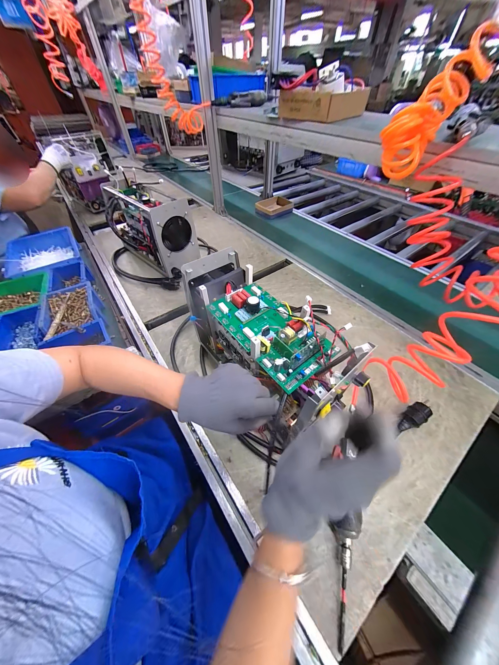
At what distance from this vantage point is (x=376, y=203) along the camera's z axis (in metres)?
1.359

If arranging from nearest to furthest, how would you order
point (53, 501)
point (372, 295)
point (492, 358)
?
point (53, 501)
point (492, 358)
point (372, 295)

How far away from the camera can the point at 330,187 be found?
151.8 cm

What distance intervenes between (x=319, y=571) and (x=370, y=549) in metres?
0.090

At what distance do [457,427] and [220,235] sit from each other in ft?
3.505

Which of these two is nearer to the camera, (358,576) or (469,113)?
(358,576)

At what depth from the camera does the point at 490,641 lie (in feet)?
0.961

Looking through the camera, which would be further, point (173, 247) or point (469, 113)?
point (173, 247)

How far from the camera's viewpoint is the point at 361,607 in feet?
0.989

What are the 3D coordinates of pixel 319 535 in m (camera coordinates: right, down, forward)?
(0.115, 0.335, 0.348)

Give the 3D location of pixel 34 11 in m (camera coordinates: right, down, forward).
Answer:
(-1.381, -2.065, 1.356)

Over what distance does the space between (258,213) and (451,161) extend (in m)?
0.889

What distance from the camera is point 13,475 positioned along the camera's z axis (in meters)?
0.184

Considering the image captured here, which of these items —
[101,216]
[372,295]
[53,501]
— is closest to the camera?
[53,501]

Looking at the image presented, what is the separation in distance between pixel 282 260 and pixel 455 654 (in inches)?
37.83

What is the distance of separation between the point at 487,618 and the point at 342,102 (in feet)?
3.535

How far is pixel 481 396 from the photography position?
50.0 cm

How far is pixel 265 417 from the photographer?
0.291m

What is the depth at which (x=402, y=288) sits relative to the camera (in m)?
0.814

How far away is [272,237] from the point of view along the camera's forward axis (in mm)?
1021

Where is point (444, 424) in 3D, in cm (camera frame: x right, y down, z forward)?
(42.5, 20.1, 46.0)

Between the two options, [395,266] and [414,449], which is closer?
[414,449]

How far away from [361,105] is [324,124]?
0.158m
